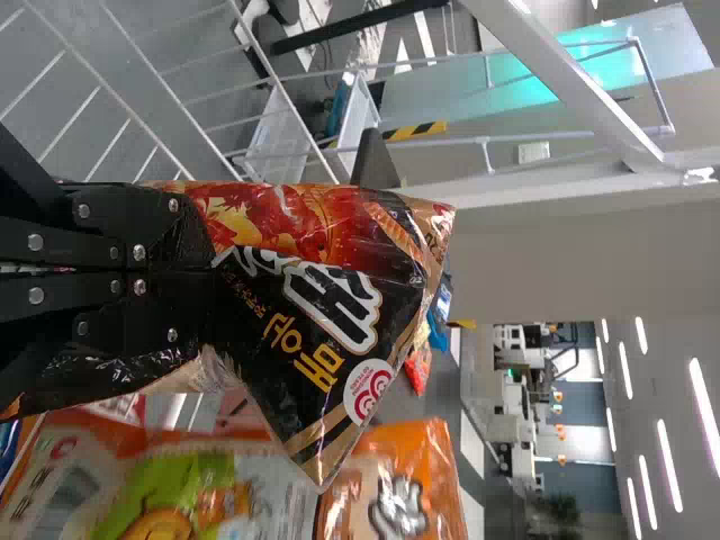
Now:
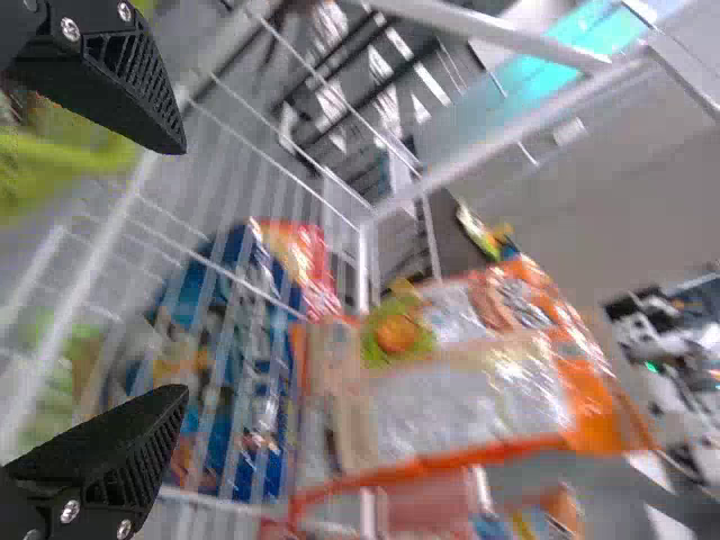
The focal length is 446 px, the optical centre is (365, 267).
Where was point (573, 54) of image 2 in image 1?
[621, 136]
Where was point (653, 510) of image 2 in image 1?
[462, 491]
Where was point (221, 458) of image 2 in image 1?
out of view
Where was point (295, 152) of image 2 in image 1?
[249, 49]
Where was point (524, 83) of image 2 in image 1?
[512, 82]
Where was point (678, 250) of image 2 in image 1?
[579, 302]
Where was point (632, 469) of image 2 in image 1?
[461, 455]
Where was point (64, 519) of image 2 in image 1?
on the gripper
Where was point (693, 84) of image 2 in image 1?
out of view
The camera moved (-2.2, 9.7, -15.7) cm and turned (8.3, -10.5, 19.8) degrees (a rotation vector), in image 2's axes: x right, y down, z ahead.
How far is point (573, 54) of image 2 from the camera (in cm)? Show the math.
Match in image 1: (621, 136)
Lens distortion: small
With the camera's turn undone = (621, 136) rotated by (-8.3, 10.5, -19.8) degrees = (669, 93)
Parallax in x = 669 - 573 = 96 px
Pixels from centre = 669 - 365 = 304 px
Depth = (focal length * move right - pixels from centre * move ahead) / parallax = (446 * (-2.2) - 304 * (-15.7)) / 96 = (-981.2 - (-4772.8)) / 96 = 3791.6 / 96 = 39.5 cm
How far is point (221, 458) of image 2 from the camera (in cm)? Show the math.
Match in image 1: out of view, so can't triangulate
Estimated depth ≈ 36.6 cm
